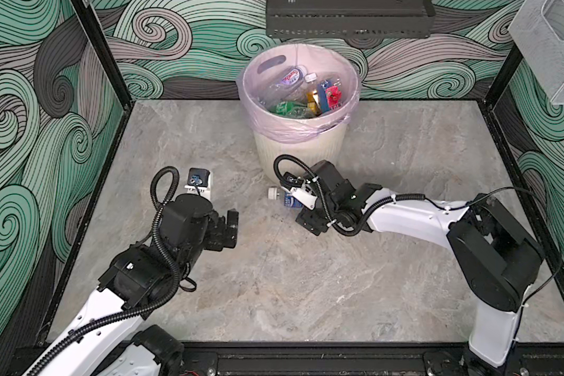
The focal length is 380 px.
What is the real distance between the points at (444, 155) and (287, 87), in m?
0.505
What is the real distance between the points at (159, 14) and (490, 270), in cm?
96.4
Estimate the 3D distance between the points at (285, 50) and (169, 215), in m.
0.542
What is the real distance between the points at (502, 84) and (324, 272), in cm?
81.4
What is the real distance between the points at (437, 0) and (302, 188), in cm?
62.7
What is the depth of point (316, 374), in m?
0.763
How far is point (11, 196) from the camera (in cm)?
77.7
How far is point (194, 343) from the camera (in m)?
0.798
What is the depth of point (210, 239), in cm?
67.7
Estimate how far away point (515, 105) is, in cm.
114.9
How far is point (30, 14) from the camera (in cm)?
83.3
